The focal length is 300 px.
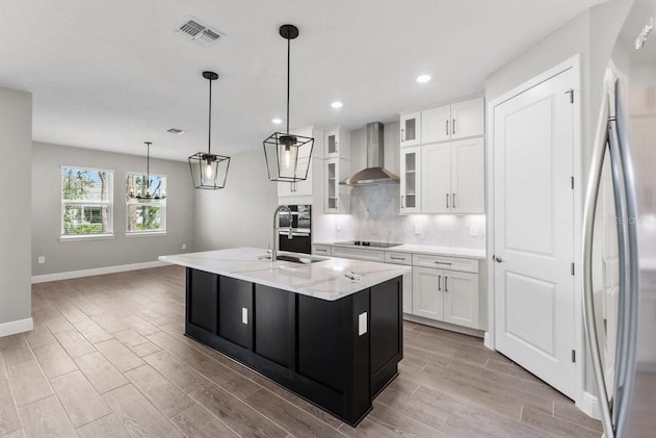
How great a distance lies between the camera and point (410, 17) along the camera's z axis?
2115 millimetres

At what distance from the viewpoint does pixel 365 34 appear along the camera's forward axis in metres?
2.32

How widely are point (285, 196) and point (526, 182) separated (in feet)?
11.6

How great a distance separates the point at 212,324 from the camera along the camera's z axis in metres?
3.01

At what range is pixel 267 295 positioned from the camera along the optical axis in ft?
8.05

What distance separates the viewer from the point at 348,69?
113 inches

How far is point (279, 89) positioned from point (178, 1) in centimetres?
147

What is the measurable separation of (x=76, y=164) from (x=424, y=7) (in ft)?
23.4

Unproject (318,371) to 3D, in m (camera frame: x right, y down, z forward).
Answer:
(-0.07, 1.07, 2.12)

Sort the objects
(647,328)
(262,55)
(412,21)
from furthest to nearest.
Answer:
1. (262,55)
2. (412,21)
3. (647,328)

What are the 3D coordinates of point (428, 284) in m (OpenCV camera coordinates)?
(1.19, 0.77, 3.57)

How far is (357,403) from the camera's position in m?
1.95

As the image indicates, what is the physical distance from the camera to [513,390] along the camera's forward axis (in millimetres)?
2290

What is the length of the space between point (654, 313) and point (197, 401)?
8.15ft

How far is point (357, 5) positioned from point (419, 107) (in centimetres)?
208

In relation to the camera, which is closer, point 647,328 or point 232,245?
point 647,328

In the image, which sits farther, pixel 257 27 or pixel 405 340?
pixel 405 340

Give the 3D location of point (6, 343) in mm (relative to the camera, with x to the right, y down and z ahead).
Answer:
(-3306, 1285, 3127)

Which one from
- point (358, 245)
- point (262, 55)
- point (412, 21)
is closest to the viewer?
point (412, 21)

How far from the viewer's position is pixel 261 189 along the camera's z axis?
6.59m

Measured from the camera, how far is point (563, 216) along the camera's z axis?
2.23 metres

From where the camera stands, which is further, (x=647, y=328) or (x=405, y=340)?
(x=405, y=340)

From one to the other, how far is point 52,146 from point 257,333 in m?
6.32
